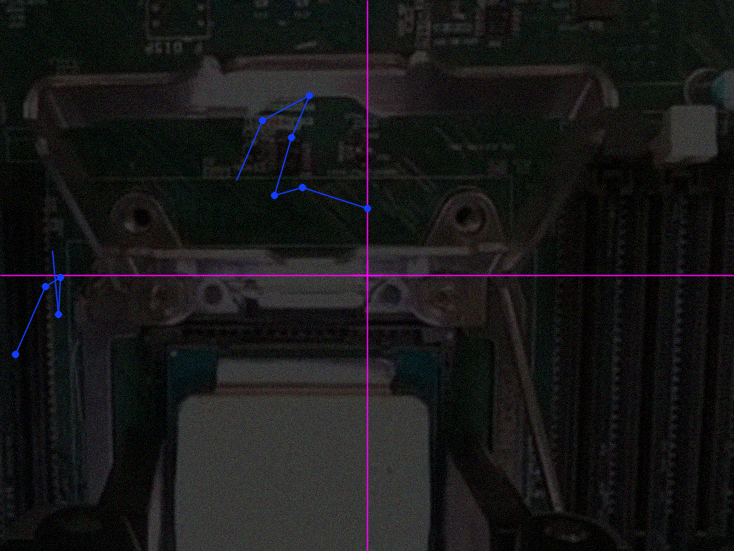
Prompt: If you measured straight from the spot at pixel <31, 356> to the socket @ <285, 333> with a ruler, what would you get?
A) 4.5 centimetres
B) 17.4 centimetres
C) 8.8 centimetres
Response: A)

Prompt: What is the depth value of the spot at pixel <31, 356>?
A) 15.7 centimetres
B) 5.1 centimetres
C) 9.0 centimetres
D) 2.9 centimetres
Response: A)

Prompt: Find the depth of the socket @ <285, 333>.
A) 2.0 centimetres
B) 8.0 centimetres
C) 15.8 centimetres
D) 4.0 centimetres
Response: C)

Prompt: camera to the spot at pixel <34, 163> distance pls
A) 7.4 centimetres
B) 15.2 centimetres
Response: B)

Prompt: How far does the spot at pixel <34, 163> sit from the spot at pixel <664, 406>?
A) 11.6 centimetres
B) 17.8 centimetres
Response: A)

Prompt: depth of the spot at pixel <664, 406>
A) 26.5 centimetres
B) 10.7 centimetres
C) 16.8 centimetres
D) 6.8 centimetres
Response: C)

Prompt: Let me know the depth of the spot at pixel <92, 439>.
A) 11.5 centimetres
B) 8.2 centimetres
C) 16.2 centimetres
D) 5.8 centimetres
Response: C)

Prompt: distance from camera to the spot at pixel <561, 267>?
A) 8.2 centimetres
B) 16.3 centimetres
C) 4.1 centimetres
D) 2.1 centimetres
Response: B)

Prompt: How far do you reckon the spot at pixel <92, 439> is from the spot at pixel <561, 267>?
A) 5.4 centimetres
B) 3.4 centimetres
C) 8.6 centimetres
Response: C)

